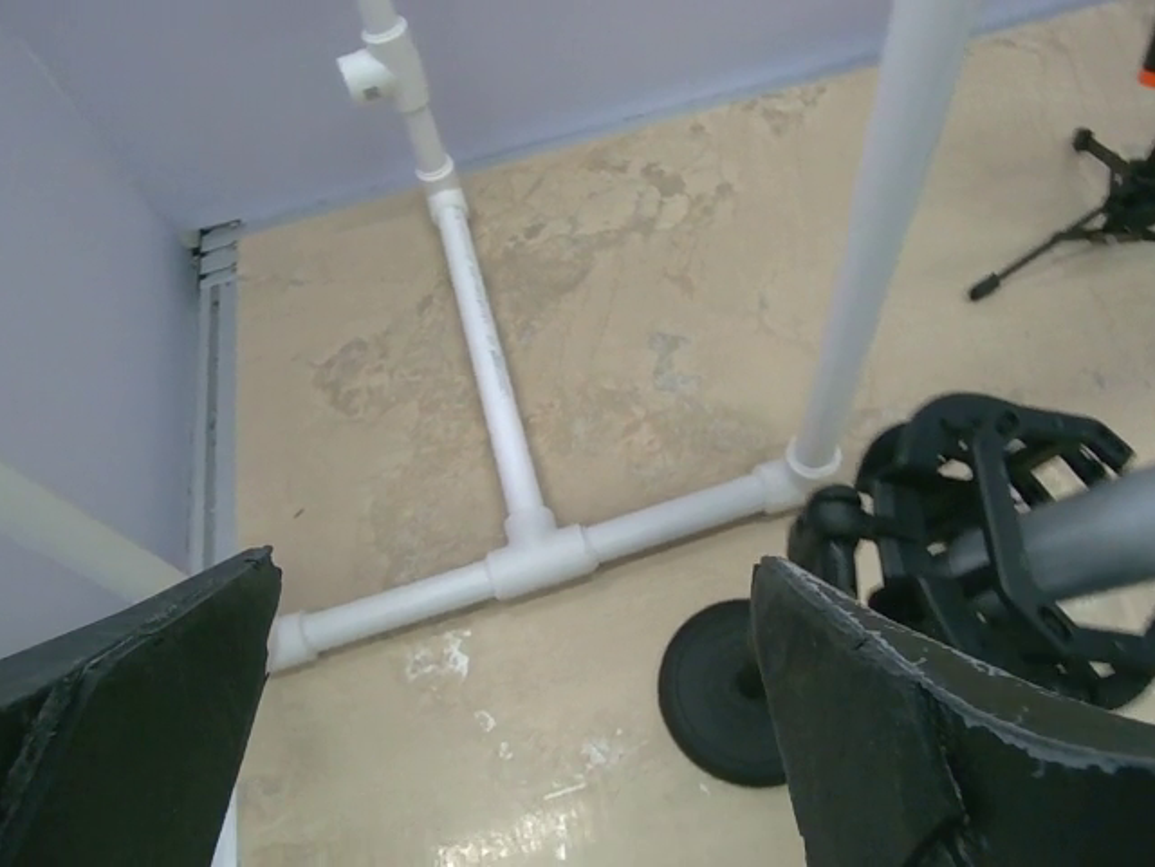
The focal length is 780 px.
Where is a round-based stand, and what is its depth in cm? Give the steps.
Location: (711, 699)
Edge pixels: (696, 614), (731, 782)
Span in the image = sqrt((731 - 696)**2 + (782 - 614)**2) = 172 px
True span ~ 9.8 cm
Depth = focal length * true span / span in the image = 780 * 9.8 / 172 = 44.4 cm
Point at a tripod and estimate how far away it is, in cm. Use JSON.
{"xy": [1143, 190], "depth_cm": 52.5}
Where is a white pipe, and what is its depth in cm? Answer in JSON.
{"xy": [935, 40], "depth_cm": 24.1}
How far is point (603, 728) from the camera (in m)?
0.474
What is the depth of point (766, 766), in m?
0.438
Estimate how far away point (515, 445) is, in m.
0.550
